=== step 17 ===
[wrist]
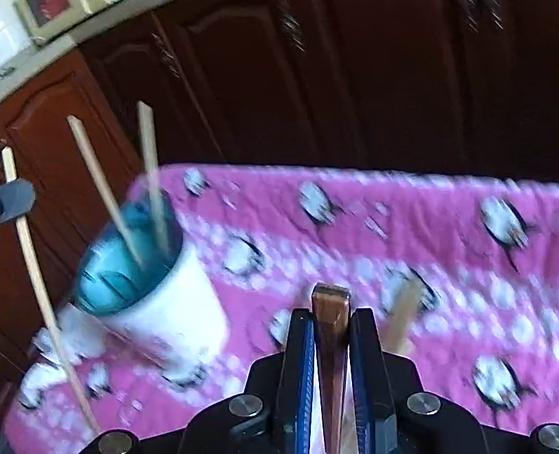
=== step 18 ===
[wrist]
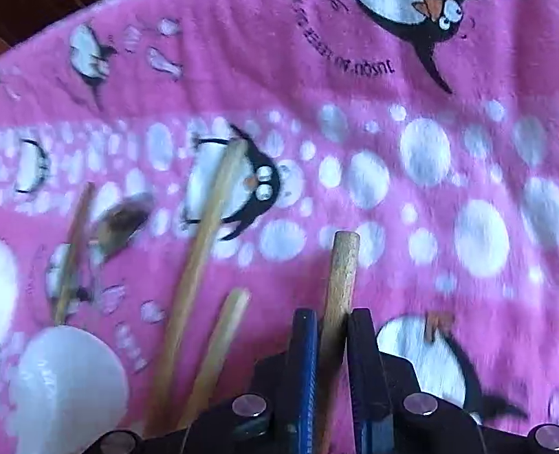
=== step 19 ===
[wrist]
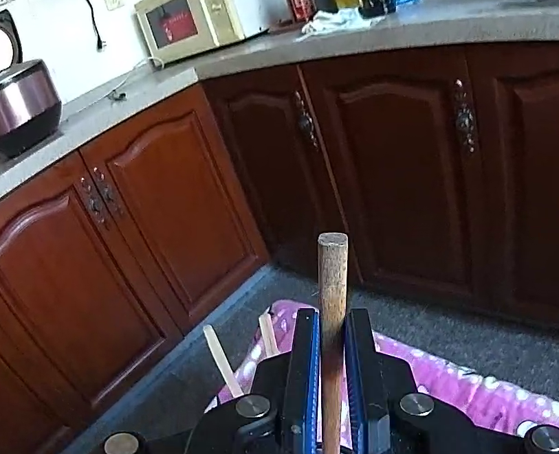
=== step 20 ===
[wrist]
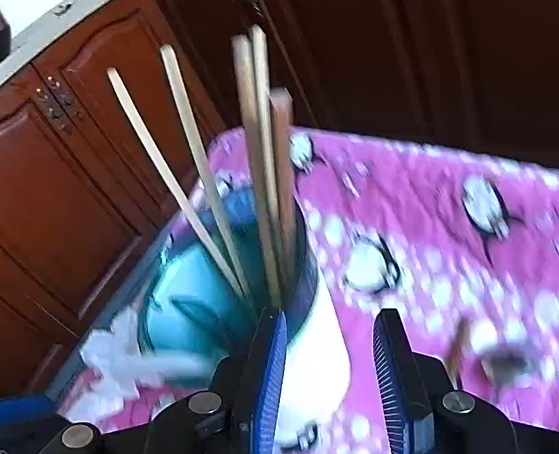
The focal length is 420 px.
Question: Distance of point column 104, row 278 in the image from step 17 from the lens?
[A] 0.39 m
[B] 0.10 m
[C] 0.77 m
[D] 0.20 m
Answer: A

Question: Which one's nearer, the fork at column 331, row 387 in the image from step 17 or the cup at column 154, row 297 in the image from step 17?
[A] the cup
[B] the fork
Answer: B

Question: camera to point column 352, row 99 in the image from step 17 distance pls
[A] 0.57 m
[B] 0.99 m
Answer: B

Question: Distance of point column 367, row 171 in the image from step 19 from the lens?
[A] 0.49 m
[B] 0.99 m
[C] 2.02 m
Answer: B

